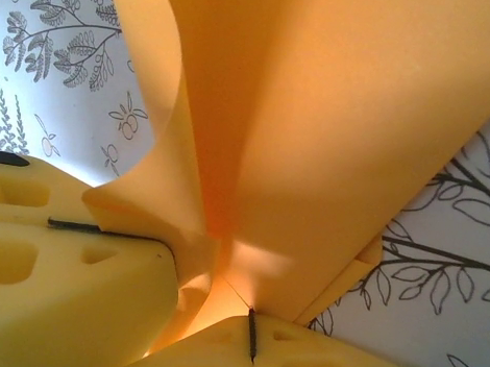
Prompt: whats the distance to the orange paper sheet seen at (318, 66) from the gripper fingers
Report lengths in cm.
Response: 6

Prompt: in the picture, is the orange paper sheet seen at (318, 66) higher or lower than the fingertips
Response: higher

